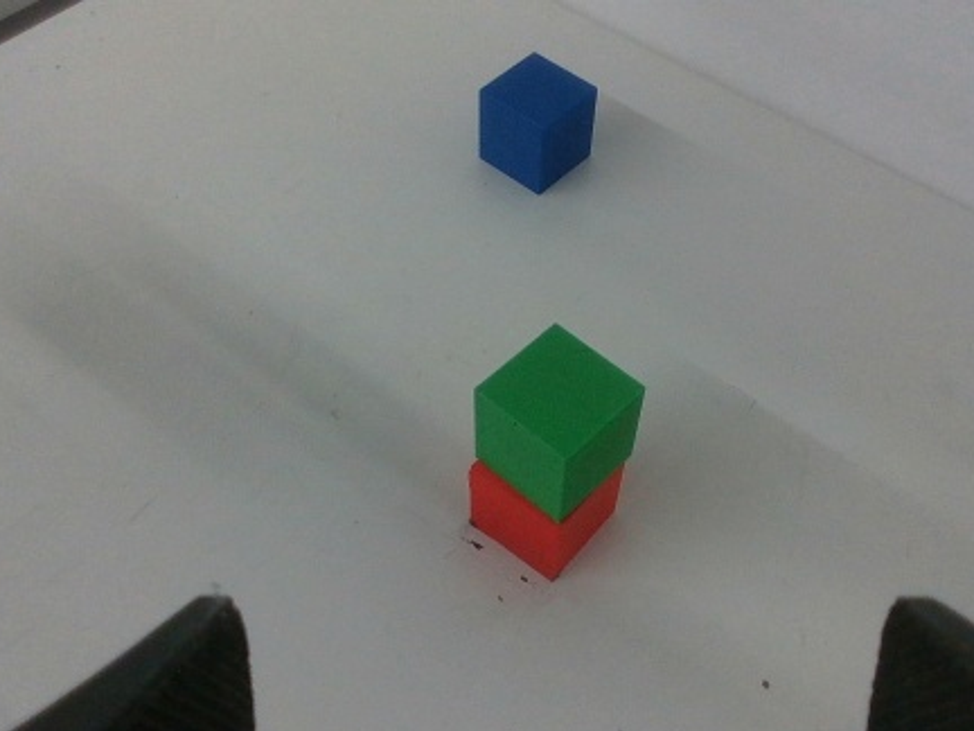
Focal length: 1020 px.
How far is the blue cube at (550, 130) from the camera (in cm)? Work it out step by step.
Real span ≈ 7.9 cm
Endpoints: (483, 88), (588, 154)
Span in pixels = sqrt((588 - 483)^2 + (154 - 88)^2) = 124 px
Depth = focal length * real span / span in pixels = 1020 * 7.9 / 124 = 65.0 cm
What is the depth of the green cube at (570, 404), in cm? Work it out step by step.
Real span ≈ 6.7 cm
Endpoints: (500, 475), (612, 363)
Span in pixels = sqrt((612 - 500)^2 + (475 - 363)^2) = 158 px
Depth = focal length * real span / span in pixels = 1020 * 6.7 / 158 = 43.3 cm
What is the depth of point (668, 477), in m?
0.508
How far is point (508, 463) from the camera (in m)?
0.421
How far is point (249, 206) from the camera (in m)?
0.607
